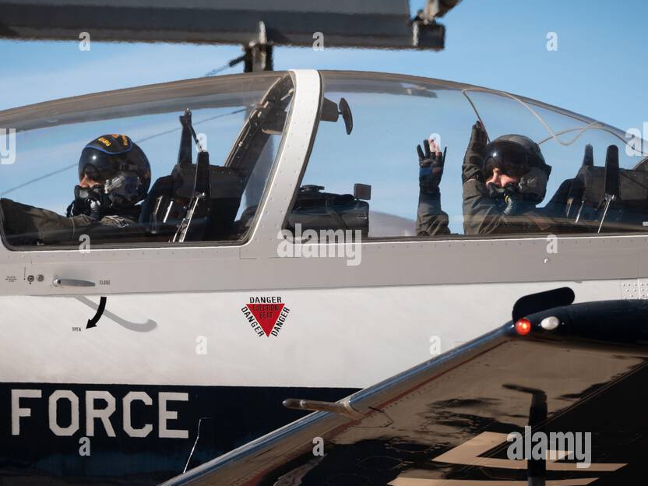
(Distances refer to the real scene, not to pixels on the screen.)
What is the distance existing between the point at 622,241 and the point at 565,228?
251 mm

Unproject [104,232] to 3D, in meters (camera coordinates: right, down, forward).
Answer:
(-0.96, -0.05, 3.80)

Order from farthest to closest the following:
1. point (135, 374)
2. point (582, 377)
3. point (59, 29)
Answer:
point (59, 29), point (135, 374), point (582, 377)

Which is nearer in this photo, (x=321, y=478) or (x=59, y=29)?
(x=321, y=478)

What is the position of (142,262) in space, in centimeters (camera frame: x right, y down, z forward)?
(-78, 8, 371)

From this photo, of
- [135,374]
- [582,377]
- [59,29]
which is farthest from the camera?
[59,29]

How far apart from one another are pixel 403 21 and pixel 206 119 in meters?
9.18

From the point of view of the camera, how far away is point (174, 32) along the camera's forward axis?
1206 centimetres

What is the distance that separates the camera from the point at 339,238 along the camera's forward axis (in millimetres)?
3741

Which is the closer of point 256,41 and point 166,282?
point 166,282

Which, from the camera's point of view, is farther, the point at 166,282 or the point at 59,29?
the point at 59,29

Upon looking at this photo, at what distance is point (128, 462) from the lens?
11.7 feet

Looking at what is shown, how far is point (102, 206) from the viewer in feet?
12.7

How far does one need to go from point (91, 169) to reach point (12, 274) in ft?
1.91

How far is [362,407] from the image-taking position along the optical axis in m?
2.99

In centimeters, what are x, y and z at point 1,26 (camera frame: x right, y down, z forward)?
(-432, -289, 1175)

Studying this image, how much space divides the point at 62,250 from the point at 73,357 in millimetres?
468

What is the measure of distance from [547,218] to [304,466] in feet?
5.07

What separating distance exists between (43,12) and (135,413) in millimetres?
9501

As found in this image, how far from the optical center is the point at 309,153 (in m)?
3.81

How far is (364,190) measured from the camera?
12.5 feet

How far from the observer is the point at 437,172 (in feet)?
12.6

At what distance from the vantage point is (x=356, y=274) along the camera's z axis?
12.1 ft
